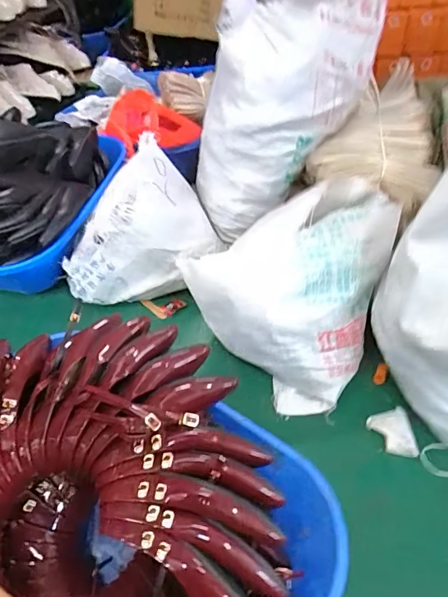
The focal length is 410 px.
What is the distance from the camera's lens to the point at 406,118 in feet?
2.819

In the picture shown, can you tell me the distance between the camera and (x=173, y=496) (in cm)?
44.9

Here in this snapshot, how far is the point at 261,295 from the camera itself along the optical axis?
71.4cm

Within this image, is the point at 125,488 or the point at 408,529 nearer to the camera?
the point at 125,488

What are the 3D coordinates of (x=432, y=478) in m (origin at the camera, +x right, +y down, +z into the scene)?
(0.339, 0.293, 0.673)

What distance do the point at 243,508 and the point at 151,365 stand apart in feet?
0.691

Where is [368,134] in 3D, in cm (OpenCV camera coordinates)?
(28.9, -32.9, 82.8)

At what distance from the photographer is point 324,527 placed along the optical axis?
0.504 meters

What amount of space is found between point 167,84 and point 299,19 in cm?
65.3

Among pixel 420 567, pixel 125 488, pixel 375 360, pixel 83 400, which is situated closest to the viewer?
pixel 125 488

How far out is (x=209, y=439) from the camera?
1.592 ft

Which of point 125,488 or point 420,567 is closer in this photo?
point 125,488

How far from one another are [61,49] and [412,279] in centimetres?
174.5

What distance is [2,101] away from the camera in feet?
4.478

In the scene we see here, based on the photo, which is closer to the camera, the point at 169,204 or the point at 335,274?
the point at 335,274

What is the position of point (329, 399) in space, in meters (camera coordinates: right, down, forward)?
(0.190, 0.182, 0.748)

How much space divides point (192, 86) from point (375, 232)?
77.6 cm

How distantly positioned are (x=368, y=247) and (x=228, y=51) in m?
0.496

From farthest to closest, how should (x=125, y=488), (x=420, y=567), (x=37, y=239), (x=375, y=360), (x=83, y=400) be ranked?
(x=37, y=239), (x=375, y=360), (x=420, y=567), (x=83, y=400), (x=125, y=488)

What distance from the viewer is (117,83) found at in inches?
59.76

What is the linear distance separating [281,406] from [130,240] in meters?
0.434

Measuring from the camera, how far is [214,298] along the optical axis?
30.14 inches

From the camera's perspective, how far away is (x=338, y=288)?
0.725 meters
